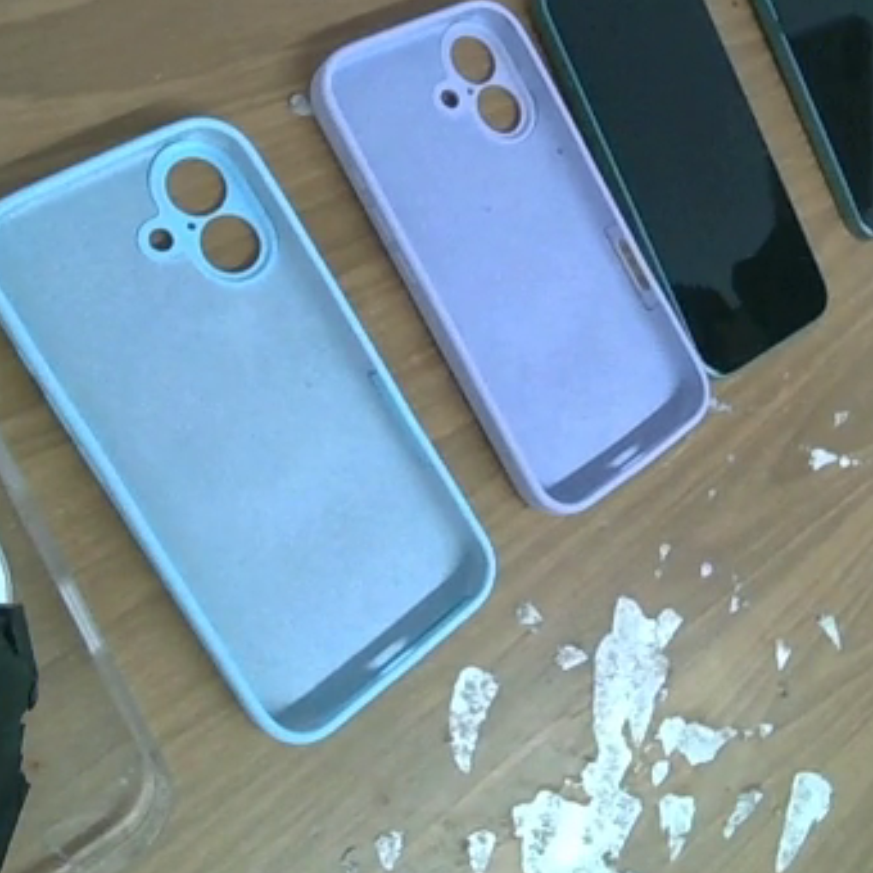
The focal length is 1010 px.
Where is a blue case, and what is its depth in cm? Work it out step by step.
Position in the image: (229, 404)
Opposite edges: (83, 162), (397, 678)
Size in pixels = sqrt((397 - 83)^2 + (678 - 162)^2) = 604 px
Physical size ≈ 15.2 cm
Depth = focal length * physical size / size in pixels = 1010 * 15.2 / 604 = 25.4 cm
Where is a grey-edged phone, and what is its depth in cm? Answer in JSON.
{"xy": [825, 11], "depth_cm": 39.9}
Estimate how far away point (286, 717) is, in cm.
24.7
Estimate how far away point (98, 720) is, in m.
0.23
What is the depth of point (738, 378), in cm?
34.9
